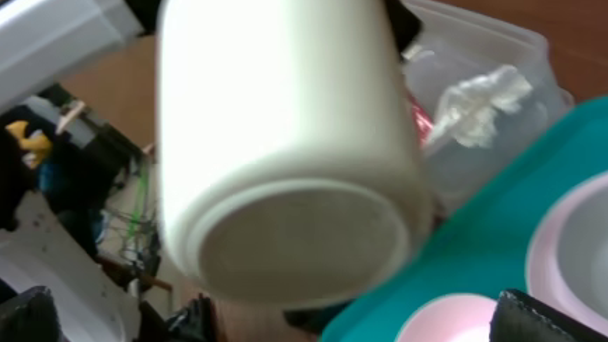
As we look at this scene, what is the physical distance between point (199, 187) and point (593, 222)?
38.7 cm

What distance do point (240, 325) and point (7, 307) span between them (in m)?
0.569

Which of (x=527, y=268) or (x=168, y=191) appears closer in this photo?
(x=168, y=191)

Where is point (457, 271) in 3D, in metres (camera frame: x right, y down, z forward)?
(0.151, 0.099, 0.466)

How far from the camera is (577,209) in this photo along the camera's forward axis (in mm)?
372

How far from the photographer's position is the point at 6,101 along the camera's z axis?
0.300 metres

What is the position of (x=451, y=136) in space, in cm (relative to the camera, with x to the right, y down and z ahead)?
(17.4, -4.1, 54.8)

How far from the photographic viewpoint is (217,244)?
0.291 ft

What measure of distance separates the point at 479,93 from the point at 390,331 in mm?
277

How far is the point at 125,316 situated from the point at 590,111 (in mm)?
515

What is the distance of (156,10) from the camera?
274 millimetres

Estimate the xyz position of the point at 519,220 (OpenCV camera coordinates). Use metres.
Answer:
(0.207, 0.048, 0.457)

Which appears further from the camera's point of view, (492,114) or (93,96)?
(93,96)

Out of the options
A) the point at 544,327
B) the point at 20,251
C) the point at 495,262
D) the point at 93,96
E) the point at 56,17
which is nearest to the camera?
the point at 544,327

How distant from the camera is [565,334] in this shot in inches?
3.03

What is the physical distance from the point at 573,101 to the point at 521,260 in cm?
19.1

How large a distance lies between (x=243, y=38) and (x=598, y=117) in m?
0.473

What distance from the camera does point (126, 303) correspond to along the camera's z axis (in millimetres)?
477

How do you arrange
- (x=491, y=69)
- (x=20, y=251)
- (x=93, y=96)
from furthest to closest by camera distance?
(x=93, y=96) > (x=491, y=69) > (x=20, y=251)

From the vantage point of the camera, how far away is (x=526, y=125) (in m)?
0.501

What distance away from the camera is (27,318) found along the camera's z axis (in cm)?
8.3

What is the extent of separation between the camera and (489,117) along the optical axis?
51.2 cm

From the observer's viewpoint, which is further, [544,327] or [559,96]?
[559,96]
